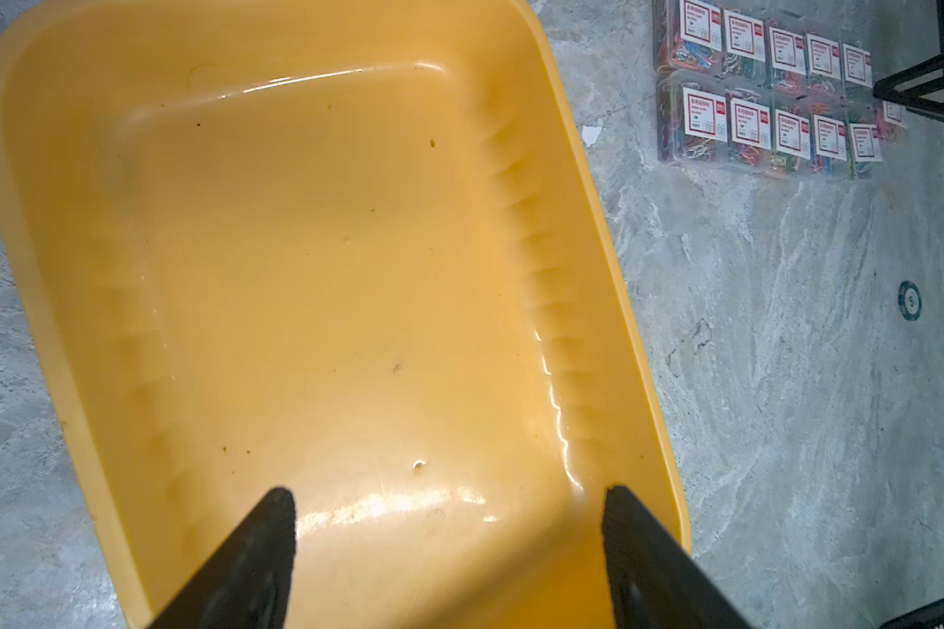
**Question:** Along the gripper's pointing direction, how far is the fingertip plane from the yellow storage box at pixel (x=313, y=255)? Tell me briefly.
**Answer:** Something like 0.169 meters.

**Question:** From the jaws, how far left or right is the yellow storage box? Tell me briefly.
**Answer:** For the yellow storage box: 0.077 meters left.

